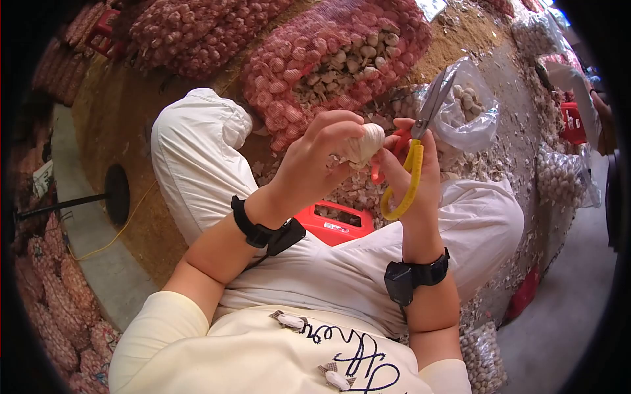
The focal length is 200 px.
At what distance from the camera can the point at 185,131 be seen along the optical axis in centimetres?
30.9

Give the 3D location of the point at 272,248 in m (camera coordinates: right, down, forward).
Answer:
(-0.068, 0.077, 0.317)

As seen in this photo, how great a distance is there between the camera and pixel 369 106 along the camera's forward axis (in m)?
0.686

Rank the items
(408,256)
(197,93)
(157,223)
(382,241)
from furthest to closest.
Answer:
(157,223) → (197,93) → (382,241) → (408,256)

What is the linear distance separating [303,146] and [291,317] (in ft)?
0.591

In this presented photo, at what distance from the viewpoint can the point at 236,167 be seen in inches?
15.14

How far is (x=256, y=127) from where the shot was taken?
2.212ft

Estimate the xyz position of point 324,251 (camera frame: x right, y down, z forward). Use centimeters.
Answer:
(1.9, 9.3, 36.8)

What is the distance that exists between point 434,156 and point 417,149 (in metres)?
0.037

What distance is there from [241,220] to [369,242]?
233 mm

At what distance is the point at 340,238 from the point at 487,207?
31.5 cm

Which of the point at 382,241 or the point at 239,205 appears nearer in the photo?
the point at 239,205

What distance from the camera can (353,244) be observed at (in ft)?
1.222

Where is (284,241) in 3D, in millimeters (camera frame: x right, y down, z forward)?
(-46, 63, 307)

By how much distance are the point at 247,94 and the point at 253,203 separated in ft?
1.624

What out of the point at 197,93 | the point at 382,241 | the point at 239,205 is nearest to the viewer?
the point at 239,205

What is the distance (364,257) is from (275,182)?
0.213 m

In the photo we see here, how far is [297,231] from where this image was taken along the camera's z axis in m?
0.305

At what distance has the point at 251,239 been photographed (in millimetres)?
265

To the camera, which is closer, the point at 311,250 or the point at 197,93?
the point at 311,250

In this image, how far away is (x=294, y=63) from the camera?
48.7 centimetres

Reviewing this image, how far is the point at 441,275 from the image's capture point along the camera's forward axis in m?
0.218
